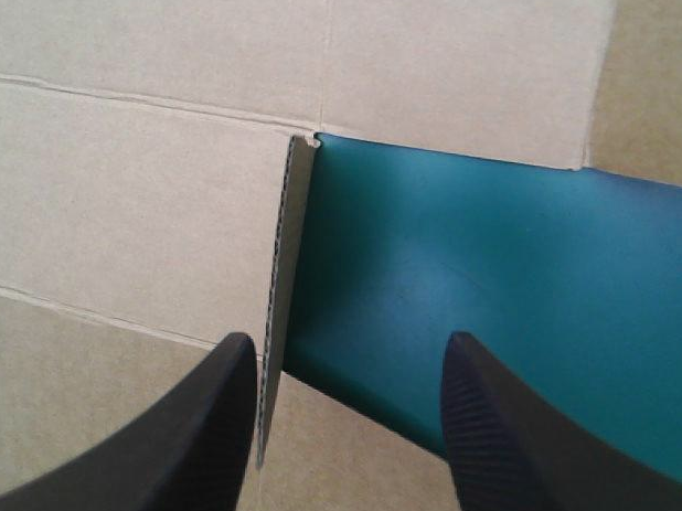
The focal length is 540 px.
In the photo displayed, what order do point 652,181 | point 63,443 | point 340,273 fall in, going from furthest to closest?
1. point 63,443
2. point 340,273
3. point 652,181

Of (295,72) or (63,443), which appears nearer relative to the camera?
(295,72)

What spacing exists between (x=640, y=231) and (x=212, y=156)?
0.561ft

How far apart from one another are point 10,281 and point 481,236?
0.236 meters

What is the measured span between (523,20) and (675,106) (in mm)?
60

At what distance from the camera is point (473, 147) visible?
0.677 feet

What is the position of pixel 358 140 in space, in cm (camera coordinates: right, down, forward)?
(0.7, -4.7, 21.9)

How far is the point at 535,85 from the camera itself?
0.197 m

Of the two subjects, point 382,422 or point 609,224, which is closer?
point 609,224

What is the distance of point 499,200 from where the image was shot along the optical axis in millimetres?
208

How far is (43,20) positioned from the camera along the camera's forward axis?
24.5cm

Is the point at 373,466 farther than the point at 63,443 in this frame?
No

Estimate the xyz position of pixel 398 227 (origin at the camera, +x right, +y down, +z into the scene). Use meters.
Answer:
(0.023, -0.011, 0.220)

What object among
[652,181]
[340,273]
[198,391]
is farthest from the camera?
[340,273]

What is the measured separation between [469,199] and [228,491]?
144 mm

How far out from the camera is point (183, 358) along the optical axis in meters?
0.263

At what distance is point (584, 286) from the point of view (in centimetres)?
20.4

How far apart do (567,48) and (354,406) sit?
0.163 meters

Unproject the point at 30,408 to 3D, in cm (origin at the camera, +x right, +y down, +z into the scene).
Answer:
(-16.5, 8.1, 29.7)

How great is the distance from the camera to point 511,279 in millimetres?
211

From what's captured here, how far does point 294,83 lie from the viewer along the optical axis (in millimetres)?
221

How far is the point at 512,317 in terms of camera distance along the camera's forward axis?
213 millimetres

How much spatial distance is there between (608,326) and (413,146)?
3.88 inches
